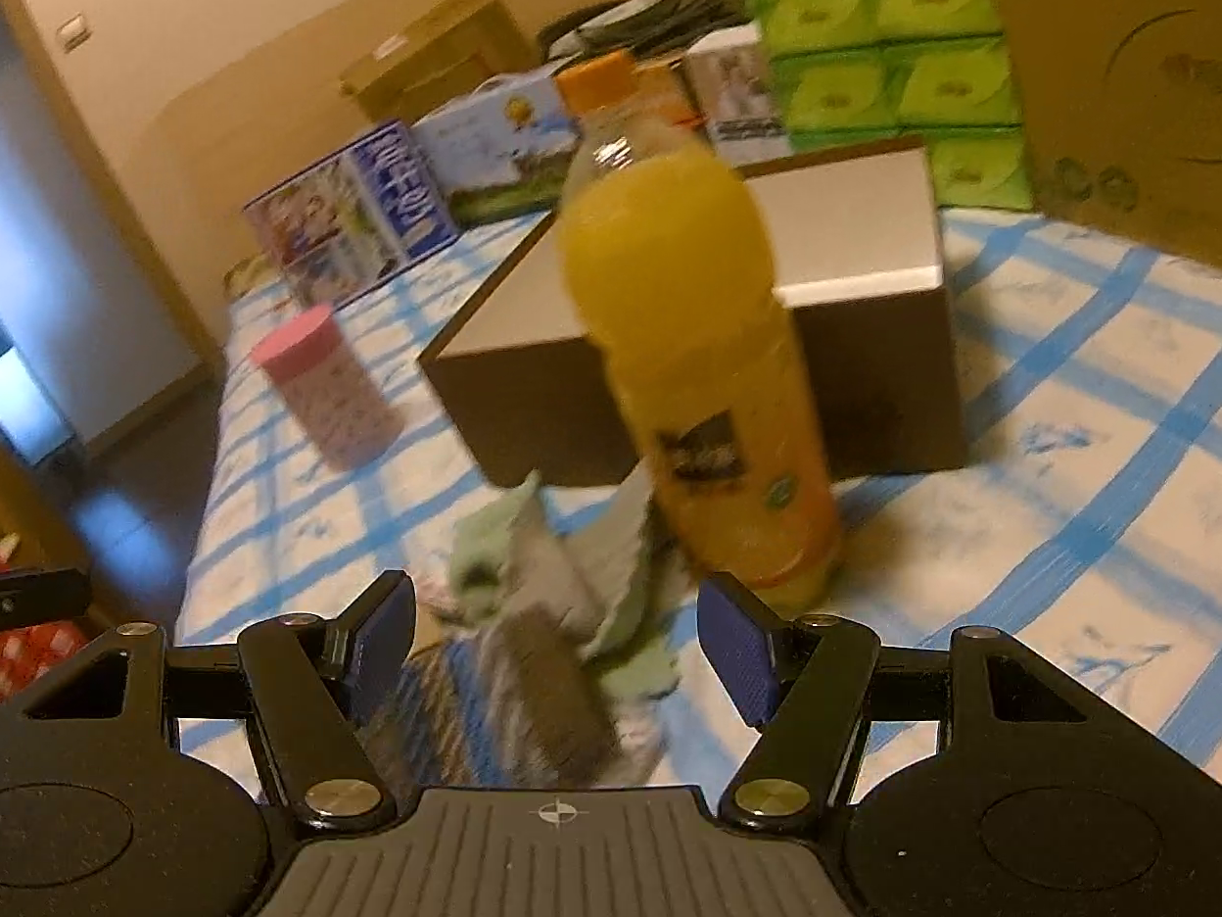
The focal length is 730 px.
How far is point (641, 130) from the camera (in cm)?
26.9
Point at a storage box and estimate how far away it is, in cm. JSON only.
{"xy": [511, 367], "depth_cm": 45.9}
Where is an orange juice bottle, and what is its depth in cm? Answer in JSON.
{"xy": [669, 270], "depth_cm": 27.0}
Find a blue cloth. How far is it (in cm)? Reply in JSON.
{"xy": [1143, 513], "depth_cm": 28.5}
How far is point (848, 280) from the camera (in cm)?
35.8
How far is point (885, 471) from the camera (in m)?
0.398
